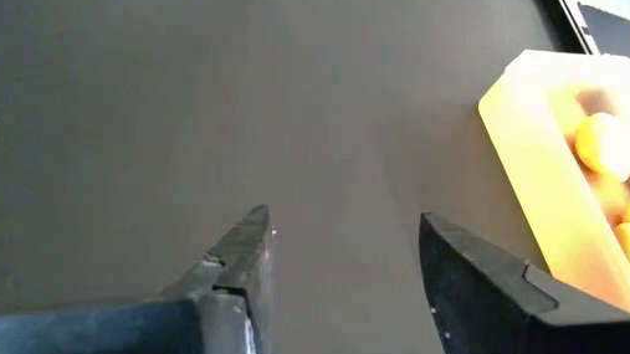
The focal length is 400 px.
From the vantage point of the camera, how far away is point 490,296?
2.63 inches

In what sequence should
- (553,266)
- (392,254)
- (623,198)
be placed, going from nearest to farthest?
1. (392,254)
2. (553,266)
3. (623,198)

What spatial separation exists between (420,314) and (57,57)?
303 mm

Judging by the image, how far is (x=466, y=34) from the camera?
1.499 ft

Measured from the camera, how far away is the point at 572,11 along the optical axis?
0.554 meters

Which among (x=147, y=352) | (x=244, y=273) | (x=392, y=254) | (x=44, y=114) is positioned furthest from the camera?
(x=392, y=254)

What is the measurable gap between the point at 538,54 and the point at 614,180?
0.181 metres

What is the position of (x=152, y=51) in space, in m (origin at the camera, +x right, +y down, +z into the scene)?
(-0.119, -0.092, 0.296)

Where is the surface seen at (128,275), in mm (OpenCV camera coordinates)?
(-105, 55, 231)

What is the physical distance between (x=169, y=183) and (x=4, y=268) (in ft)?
0.310

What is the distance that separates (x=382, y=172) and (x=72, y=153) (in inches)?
8.51

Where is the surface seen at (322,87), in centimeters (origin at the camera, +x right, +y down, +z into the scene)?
(0.6, -7.5, 34.0)

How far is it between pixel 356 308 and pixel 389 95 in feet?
0.631

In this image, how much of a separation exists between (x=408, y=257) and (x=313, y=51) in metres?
0.192

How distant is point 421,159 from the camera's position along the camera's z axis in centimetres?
34.7

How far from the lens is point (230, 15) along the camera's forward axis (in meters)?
0.339

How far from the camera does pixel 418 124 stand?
14.31 inches

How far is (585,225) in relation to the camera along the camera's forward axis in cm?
31.7

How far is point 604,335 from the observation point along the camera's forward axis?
0.043 meters

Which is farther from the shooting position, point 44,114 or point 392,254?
point 392,254

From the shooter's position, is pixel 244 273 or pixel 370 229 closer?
pixel 244 273

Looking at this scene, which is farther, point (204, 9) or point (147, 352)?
point (204, 9)

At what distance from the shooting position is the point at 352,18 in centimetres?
39.6
